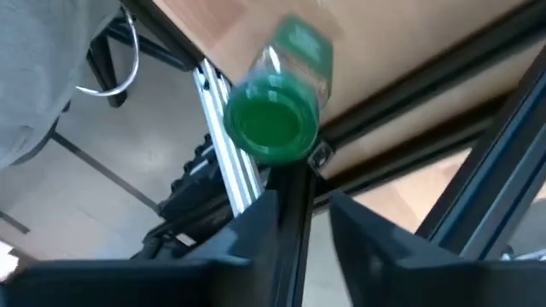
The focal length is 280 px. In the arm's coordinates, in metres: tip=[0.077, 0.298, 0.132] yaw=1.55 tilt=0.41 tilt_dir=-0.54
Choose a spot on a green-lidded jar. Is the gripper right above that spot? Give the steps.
Green-lidded jar: at (281, 95)
Going straight down, the gripper lands at: (317, 132)
Offset right in the image ≈ -0.019 m
Offset up in the image ≈ 0.020 m
Image right, in the arm's axes = (cos(yaw), sin(yaw)) = (cos(1.55), sin(1.55)) = (0.021, 1.000)
Image up, in the arm's axes = (-sin(yaw), cos(yaw)) = (-1.000, 0.021)
Move = offset right * image right + offset up * image up = -0.019 * (0.021, 1.000) + 0.020 * (-1.000, 0.021) = (-0.020, -0.019) m
New position = tip + move = (0.077, 0.298) + (-0.020, -0.019) = (0.057, 0.279) m
Distance to move = sqrt((-0.020)^2 + (-0.019)^2) = 0.028 m
Lined up (within 0.02 m)? 0.028 >= 0.02, so no
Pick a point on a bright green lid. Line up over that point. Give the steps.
Bright green lid: at (271, 109)
Going straight down, the gripper lands at: (317, 132)
Offset right in the image ≈ -0.024 m
Offset up in the image ≈ 0.011 m
Image right, in the arm's axes = (cos(yaw), sin(yaw)) = (cos(1.55), sin(1.55)) = (0.021, 1.000)
Image up, in the arm's axes = (-sin(yaw), cos(yaw)) = (-1.000, 0.021)
Move = offset right * image right + offset up * image up = -0.024 * (0.021, 1.000) + 0.011 * (-1.000, 0.021) = (-0.012, -0.024) m
New position = tip + move = (0.077, 0.298) + (-0.012, -0.024) = (0.065, 0.274) m
Distance to move = sqrt((-0.012)^2 + (-0.024)^2) = 0.027 m
Lined up already (within 0.02 m)? 0.027 >= 0.02, so no
